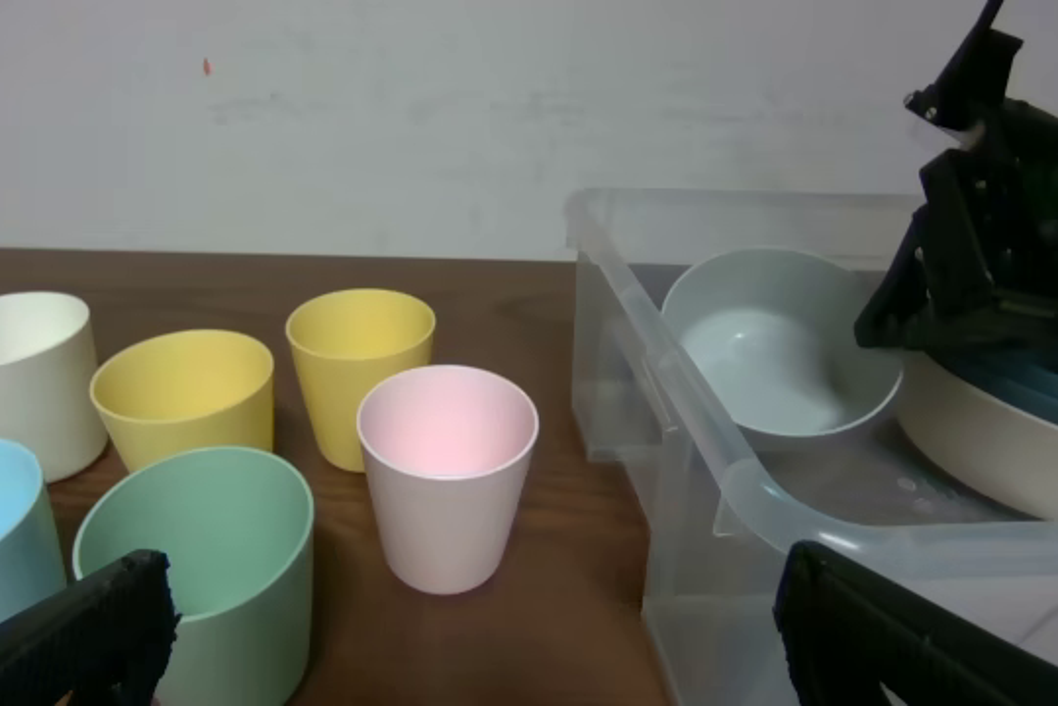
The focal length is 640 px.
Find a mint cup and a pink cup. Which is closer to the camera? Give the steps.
Mint cup: pixel (216, 506), depth ≈ 25.2 cm
Pink cup: pixel (447, 414), depth ≈ 30.4 cm
Comparison: 25.2 < 30.4
Closer: mint cup
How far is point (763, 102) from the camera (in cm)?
52.5
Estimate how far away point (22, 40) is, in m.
0.50
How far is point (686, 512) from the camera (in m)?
0.22
